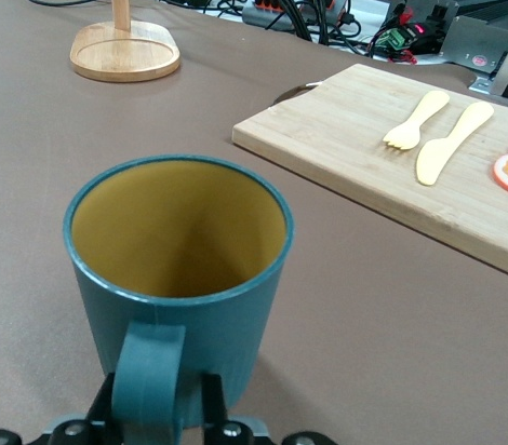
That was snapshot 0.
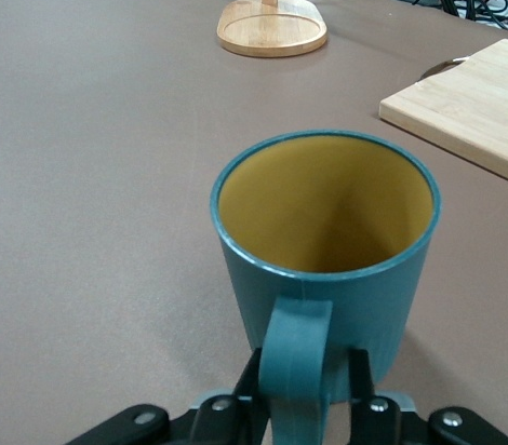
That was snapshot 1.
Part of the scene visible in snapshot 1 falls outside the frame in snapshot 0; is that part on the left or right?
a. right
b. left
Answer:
b
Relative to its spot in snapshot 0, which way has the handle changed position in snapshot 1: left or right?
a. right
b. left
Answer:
a
